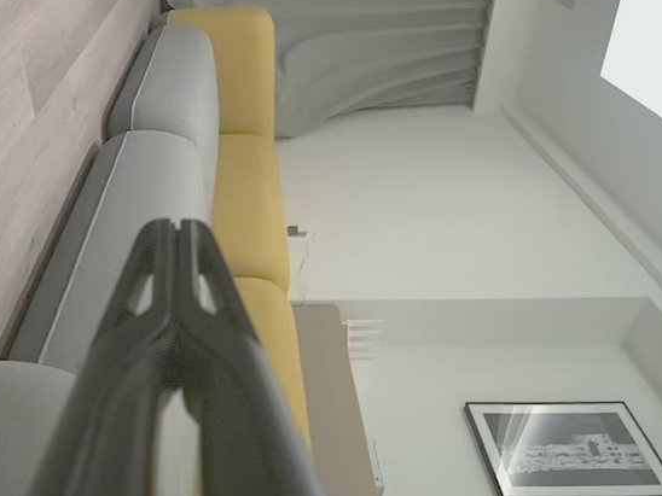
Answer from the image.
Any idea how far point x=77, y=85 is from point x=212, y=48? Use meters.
about 1.11 meters
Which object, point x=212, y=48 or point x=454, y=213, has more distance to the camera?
point x=454, y=213
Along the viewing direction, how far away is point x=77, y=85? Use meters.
about 1.58 meters
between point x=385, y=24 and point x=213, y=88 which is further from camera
point x=385, y=24
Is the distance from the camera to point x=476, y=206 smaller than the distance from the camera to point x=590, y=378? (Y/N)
N
